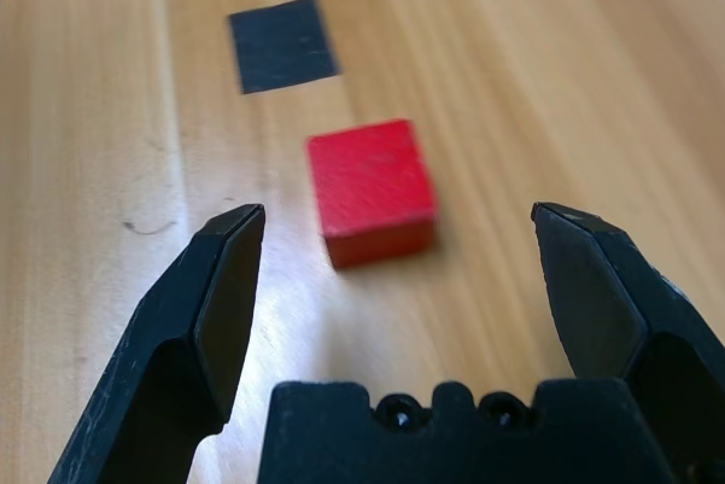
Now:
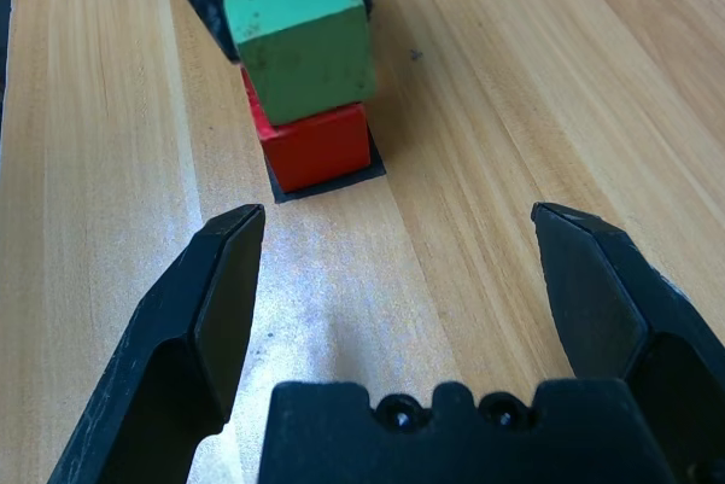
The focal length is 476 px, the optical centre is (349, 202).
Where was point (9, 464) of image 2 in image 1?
[4, 283]
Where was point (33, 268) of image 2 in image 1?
[24, 134]
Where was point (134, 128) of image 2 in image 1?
[119, 22]
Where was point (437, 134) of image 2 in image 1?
[389, 38]
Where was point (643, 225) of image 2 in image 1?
[557, 117]
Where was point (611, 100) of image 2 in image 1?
[544, 17]
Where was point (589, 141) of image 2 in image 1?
[521, 49]
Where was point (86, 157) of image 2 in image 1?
[74, 44]
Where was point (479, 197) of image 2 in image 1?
[421, 89]
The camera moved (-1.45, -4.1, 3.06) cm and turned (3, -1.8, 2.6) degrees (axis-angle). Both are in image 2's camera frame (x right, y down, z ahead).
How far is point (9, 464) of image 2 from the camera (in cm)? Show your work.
Same point in image 1: (4, 283)
Lens distortion: small
Without the rotation = (4, 283) rotated by (-3, 1.8, -2.6) degrees = (27, 322)
Parallax in y = 322 - 464 = -142 px
Pixels from centre = 322 - 202 = 120 px
Depth = (focal length * move down - pixels from centre * move ahead) / parallax = (476 * (-4.1) - 120 * 3.06) / (-142) = (-1951.6 - 367.2) / (-142) = -2318.8 / (-142) = 16.3 cm
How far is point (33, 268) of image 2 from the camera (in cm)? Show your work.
Same point in image 1: (24, 134)
Lens distortion: small
Without the rotation = (24, 134) rotated by (-3, 1.8, -2.6) degrees = (45, 174)
Parallax in y = 174 - 268 = -94 px
Pixels from centre = 174 - 202 = -28 px
Depth = (focal length * move down - pixels from centre * move ahead) / parallax = (476 * (-4.1) - (-28) * 3.06) / (-94) = (-1951.6 - (-85.68)) / (-94) = -1865.92 / (-94) = 19.9 cm
